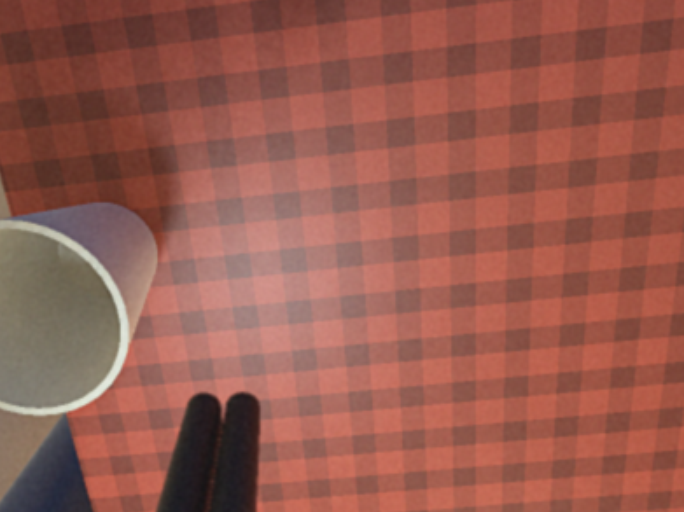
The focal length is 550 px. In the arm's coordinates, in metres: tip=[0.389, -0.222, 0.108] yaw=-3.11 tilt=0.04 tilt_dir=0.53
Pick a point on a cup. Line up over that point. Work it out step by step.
Cup: pixel (39, 304)
Spot straight below the gripper: (268, 204)
Error right in the picture ≈ -0.115 m
Error up in the picture ≈ -0.043 m
Picture right, in the arm's axes = (cos(yaw), sin(yaw)) = (cos(-3.11), sin(-3.11)) = (-1.000, -0.032)
Picture up, in the arm's axes = (-sin(yaw), cos(yaw)) = (0.032, -1.000)
Move = error right * picture right + error up * picture up = -0.115 * (-1.000, -0.032) + (-0.043) * (0.032, -1.000) = (0.114, 0.047) m
Goal = tip + move = (0.389, -0.222) + (0.114, 0.047) = (0.503, -0.175) m
Length of the move = sqrt(0.114^2 + 0.047^2) = 0.123 m
Lined up before the move (within 0.02 m)? 0.123 >= 0.02, so no
